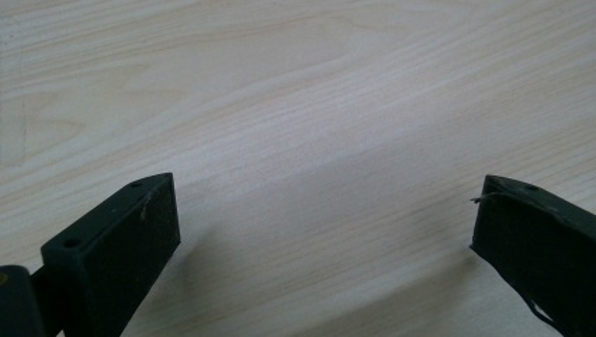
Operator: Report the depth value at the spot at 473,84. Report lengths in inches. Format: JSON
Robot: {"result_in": 5.0}
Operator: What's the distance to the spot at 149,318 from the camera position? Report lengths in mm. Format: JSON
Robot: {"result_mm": 93}
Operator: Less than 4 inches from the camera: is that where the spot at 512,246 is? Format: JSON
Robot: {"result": true}
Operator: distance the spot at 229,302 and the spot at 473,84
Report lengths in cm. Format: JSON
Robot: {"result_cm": 12.5}
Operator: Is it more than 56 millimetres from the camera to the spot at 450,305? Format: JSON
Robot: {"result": true}
